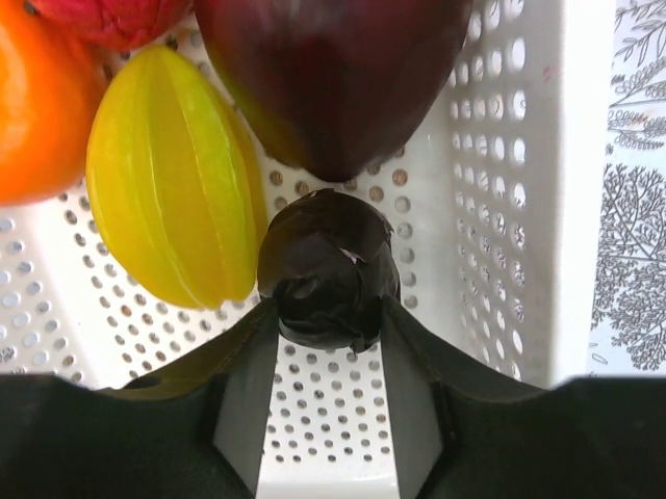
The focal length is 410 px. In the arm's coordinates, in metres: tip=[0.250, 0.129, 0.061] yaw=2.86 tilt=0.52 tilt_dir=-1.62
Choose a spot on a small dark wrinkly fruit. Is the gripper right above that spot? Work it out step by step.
Small dark wrinkly fruit: pixel (327, 265)
Where the gripper would land: (329, 306)
Offset right in the picture ≈ 0.000 m
Offset up in the picture ≈ 0.021 m
Picture right, in the arm's axes = (cos(yaw), sin(yaw)) = (cos(2.86), sin(2.86)) = (-0.961, 0.278)
Picture up, in the arm's axes = (-sin(yaw), cos(yaw)) = (-0.278, -0.961)
Move = offset right × picture right + offset up × picture up = 0.000 × (-0.961, 0.278) + 0.021 × (-0.278, -0.961) = (-0.006, -0.020) m
Target = tip + move = (0.250, 0.129) + (-0.006, -0.020) = (0.244, 0.109) m
Length of the move = √((-0.006)² + (-0.020)²) = 0.021 m
Lined up (within 0.02 m)? 0.021 ≥ 0.02, so no
